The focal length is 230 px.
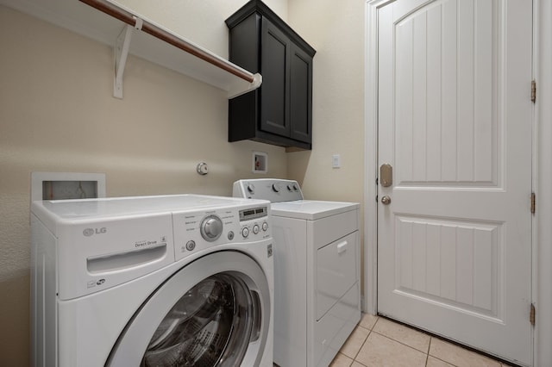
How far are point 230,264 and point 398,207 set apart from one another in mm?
1293

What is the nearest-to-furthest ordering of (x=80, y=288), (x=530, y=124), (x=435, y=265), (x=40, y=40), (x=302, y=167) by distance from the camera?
(x=80, y=288) < (x=40, y=40) < (x=530, y=124) < (x=435, y=265) < (x=302, y=167)

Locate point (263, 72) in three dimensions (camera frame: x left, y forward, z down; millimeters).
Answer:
(79, 1435, -697)

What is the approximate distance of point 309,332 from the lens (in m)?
1.05

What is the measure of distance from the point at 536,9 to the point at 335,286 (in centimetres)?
173

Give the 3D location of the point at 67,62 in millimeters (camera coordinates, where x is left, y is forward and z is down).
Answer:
(872, 956, -507)

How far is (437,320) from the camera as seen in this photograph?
142 centimetres

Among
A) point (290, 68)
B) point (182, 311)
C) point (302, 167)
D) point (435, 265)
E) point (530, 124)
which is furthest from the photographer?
point (302, 167)

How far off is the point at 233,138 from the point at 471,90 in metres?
1.45

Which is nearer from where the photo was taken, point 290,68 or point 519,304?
point 519,304

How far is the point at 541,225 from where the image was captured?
113 centimetres

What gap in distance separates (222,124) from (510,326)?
6.63ft

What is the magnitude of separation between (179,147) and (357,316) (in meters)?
1.56

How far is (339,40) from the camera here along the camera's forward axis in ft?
5.98

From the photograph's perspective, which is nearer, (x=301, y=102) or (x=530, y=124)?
(x=530, y=124)

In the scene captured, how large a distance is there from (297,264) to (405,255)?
90cm

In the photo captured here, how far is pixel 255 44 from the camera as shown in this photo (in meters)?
1.42

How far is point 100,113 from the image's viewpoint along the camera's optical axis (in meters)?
1.04

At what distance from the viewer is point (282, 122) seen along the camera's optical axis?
5.29 ft

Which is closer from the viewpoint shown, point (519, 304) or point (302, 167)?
point (519, 304)

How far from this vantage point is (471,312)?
1327 mm

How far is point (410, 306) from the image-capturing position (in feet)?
4.96

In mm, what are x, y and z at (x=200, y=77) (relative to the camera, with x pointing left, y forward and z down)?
(463, 1401, -654)
